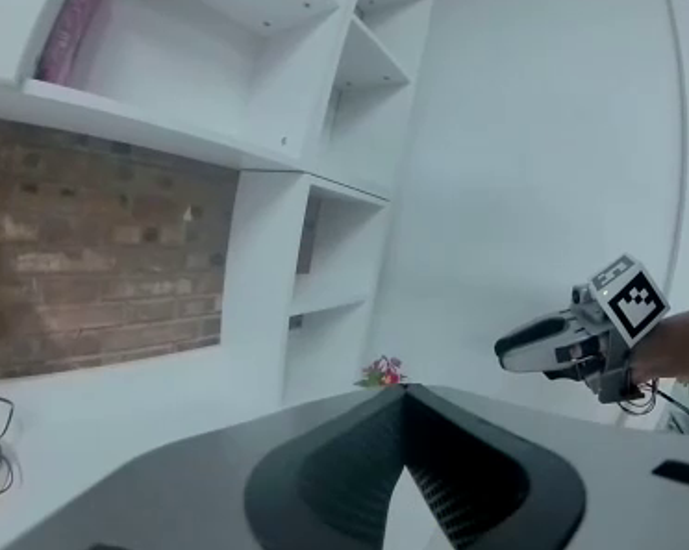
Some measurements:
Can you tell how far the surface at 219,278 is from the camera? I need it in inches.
Estimated at 29.9 in.
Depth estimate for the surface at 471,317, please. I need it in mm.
Depth: 755 mm.
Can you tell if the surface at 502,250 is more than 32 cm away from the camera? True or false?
true
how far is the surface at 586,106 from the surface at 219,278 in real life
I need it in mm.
About 1123 mm apart.
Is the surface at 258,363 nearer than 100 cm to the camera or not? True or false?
true
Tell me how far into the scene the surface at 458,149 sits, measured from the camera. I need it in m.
It's about 0.743 m away.
